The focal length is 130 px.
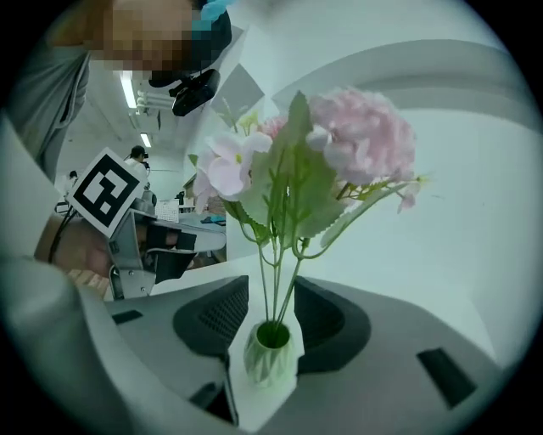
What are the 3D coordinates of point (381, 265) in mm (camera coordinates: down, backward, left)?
(160, -338, -359)

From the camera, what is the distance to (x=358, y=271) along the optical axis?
39.7 cm

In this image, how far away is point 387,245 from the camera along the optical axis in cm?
32.3

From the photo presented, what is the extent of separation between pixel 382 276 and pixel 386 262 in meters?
0.054

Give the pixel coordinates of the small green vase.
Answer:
[272, 356]

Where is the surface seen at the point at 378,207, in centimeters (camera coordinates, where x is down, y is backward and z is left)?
(-3.1, -33.6, -33.1)

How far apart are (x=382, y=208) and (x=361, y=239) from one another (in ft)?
0.403

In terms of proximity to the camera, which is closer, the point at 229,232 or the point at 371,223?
the point at 371,223

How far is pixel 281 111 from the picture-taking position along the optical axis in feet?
1.630

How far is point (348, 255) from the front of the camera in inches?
16.80

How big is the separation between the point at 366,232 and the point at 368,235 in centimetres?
1.4

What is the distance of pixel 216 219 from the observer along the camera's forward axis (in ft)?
3.372

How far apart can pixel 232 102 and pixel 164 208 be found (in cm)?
90.6

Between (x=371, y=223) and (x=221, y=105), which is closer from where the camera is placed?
(x=371, y=223)

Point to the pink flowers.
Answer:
(339, 145)

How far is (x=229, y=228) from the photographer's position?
0.753 metres

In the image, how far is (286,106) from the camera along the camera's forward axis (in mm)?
477

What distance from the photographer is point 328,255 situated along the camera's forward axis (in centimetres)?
48.8
